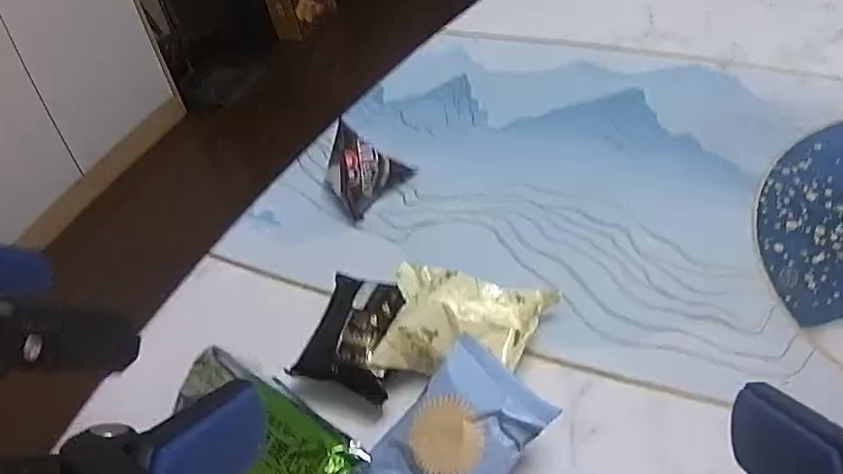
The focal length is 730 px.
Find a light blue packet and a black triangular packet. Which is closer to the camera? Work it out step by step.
Light blue packet: pixel (459, 438), depth ≈ 28.0 cm
Black triangular packet: pixel (362, 172), depth ≈ 43.3 cm
Depths: 28.0 < 43.3
Closer to the camera: light blue packet
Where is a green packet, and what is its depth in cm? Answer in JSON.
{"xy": [295, 462], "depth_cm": 28.8}
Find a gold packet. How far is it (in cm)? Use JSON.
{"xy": [464, 317], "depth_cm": 31.8}
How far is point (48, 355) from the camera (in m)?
0.165
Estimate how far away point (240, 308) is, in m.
0.400
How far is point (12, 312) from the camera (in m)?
0.155
